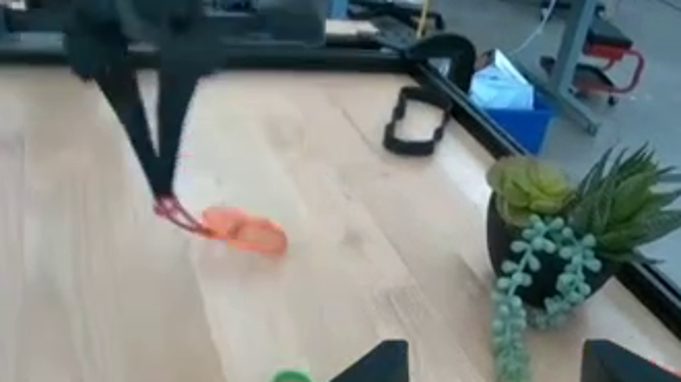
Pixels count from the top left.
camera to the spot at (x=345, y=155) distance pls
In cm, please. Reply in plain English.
The camera sees the spot at (x=345, y=155) at a depth of 59.1 cm.

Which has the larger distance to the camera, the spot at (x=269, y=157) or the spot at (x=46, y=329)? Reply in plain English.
Looking at the spot at (x=269, y=157) and the spot at (x=46, y=329), the one further back is the spot at (x=269, y=157).

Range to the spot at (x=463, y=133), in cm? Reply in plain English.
Seen from the camera, the spot at (x=463, y=133) lies at a depth of 66.1 cm.

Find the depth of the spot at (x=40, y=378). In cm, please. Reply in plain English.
Judging by eye, the spot at (x=40, y=378) is 34.4 cm from the camera.

